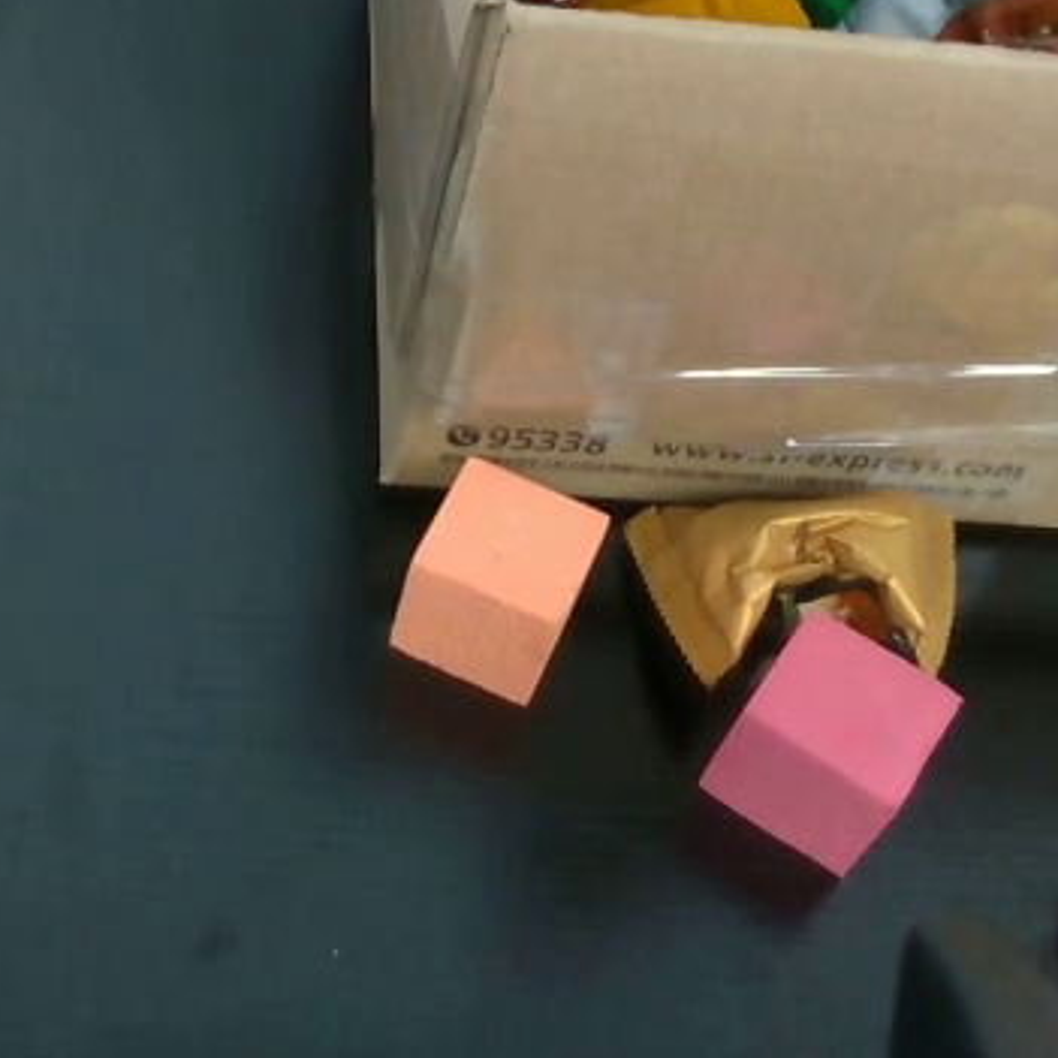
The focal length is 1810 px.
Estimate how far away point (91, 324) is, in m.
0.517
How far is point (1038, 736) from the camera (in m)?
0.470
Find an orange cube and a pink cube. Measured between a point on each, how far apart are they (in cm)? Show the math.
Orange cube: at (507, 550), depth ~ 44.1 cm
Pink cube: at (824, 758), depth ~ 41.8 cm
Offset in the image plane ~ 8.5 cm
Depth offset = 44.1 - 41.8 = 2.3 cm
Straight-line distance = sqrt(offset in the image plane**2 + depth offset**2) = sqrt(8.5**2 + 2.3**2) = 8.8 cm
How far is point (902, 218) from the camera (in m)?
0.395
